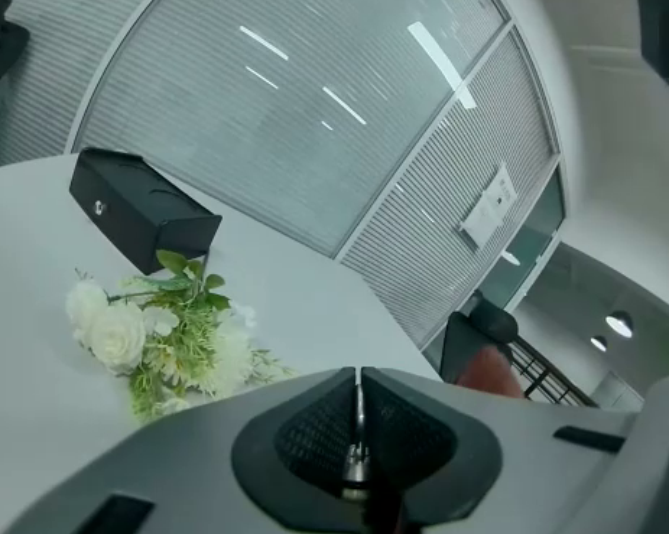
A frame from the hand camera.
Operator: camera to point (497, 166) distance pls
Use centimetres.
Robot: 96.1 centimetres
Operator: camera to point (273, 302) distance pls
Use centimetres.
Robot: 38.6 centimetres
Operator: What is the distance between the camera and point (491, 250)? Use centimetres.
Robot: 125.6 centimetres
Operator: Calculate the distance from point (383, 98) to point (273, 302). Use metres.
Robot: 0.795 metres
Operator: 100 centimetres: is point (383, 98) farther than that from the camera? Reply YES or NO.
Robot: NO
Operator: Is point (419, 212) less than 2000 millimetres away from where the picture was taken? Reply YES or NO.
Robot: YES
